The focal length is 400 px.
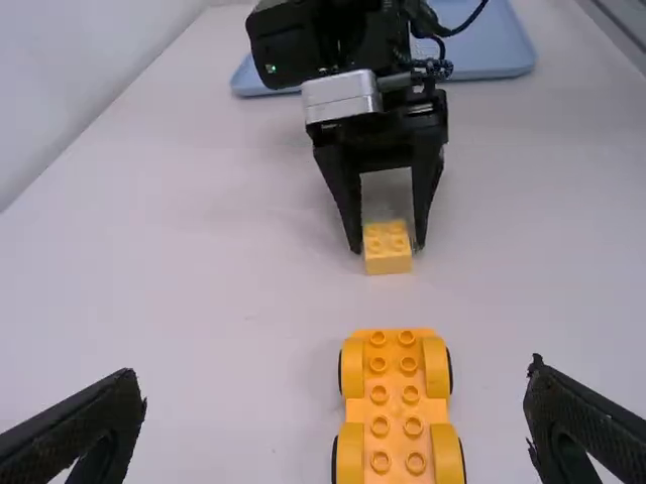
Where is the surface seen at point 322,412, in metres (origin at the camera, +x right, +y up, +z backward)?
(-0.005, -0.095, -0.223)

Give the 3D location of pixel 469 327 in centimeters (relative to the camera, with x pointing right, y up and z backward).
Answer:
(8.7, -5.1, -24.6)

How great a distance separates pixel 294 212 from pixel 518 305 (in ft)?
0.626

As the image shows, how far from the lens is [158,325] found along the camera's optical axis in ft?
0.924

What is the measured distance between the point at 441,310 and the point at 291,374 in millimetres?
105

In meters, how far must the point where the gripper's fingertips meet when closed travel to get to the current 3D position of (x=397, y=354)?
0.132

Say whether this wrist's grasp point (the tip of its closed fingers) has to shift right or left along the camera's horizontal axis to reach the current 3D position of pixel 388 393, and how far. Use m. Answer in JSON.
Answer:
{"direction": "right", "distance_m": 0.028}

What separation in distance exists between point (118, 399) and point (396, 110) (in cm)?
23.2

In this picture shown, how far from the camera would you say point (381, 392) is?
205 mm

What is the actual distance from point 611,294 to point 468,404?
0.397ft

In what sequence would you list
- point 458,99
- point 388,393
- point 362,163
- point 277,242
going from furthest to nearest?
point 458,99 → point 277,242 → point 362,163 → point 388,393

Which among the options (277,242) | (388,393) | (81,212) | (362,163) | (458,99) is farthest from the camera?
(458,99)

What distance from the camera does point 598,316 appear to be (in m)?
0.239

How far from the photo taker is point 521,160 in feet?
1.145

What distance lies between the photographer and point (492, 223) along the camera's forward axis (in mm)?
303

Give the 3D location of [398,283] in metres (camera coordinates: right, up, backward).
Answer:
(0.047, -0.027, -0.277)

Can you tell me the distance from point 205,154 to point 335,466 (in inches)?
13.83

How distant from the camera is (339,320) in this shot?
26.3 cm

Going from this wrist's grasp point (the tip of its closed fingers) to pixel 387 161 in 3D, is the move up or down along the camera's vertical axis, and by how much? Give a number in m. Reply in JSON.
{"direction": "up", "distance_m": 0.096}

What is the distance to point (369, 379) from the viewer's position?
21.0 cm

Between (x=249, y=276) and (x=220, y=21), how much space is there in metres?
0.675

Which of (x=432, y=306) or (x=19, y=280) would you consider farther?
(x=19, y=280)

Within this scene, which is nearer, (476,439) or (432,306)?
(476,439)

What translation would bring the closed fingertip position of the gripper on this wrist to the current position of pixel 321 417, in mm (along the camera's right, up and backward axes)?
(-6, -63, -126)

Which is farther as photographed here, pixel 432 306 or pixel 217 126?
pixel 217 126

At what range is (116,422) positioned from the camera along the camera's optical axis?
0.276ft

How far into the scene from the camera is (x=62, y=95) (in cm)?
50.9
